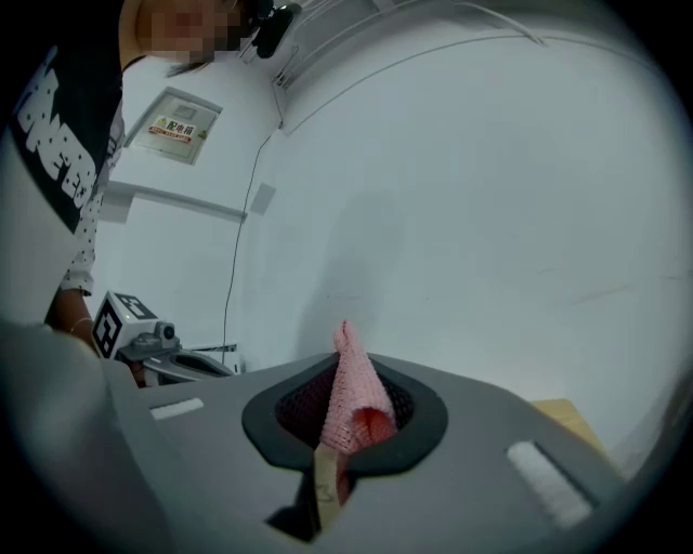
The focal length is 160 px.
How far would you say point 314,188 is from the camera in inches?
26.87

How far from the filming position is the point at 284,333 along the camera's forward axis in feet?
2.32

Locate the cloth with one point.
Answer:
[352, 406]

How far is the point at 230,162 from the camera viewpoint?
772mm

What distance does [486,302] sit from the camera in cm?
30.0

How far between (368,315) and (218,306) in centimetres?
86.1

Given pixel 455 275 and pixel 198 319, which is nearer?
pixel 455 275

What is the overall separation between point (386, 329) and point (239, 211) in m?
1.02

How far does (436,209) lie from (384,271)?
219 millimetres

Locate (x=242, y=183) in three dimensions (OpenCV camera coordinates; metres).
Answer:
(-0.664, -0.561, 0.841)

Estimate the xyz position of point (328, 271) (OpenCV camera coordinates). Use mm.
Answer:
(-71, -8, 582)

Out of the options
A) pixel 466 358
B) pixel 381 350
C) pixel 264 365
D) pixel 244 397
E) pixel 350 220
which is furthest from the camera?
pixel 264 365

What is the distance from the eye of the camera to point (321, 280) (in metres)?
0.60

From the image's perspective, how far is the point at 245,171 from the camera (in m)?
0.85

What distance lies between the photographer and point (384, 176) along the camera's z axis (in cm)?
48.0

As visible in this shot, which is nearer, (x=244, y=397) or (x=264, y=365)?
(x=244, y=397)

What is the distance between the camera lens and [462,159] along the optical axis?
13.38 inches

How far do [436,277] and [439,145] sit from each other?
397 mm
